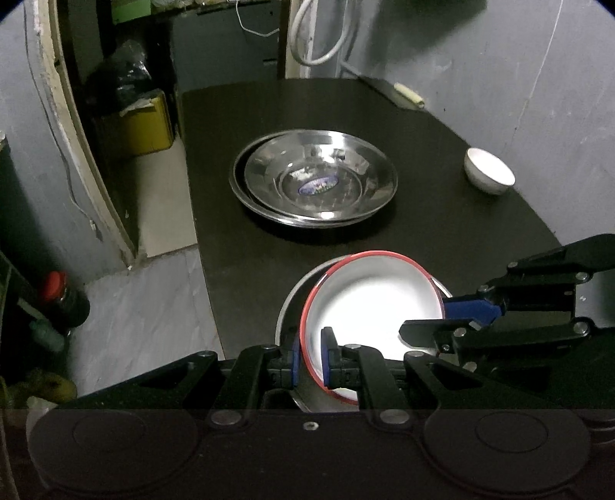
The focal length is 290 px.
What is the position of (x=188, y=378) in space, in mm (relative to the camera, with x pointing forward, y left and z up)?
(76, 38, -34)

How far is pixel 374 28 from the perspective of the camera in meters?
0.534

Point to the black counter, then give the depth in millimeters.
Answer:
[442,231], 297 millimeters

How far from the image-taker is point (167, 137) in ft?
4.713

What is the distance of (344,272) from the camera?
167 millimetres

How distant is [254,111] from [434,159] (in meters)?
0.293

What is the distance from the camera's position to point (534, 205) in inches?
14.18

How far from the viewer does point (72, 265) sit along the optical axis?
2.839 feet

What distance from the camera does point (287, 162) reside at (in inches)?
12.14

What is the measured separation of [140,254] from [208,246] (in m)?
1.052

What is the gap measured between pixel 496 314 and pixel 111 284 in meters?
1.278

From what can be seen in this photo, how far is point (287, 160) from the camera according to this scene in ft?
1.015

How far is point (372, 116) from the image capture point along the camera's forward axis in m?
0.447

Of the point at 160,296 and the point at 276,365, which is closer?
the point at 276,365

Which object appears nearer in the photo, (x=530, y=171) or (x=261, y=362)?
(x=261, y=362)

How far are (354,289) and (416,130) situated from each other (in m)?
0.395

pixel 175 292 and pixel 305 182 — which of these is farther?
pixel 175 292

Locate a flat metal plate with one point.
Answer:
[286, 314]

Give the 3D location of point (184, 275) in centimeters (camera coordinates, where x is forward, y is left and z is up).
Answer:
(105.8, 50.3, -4.5)
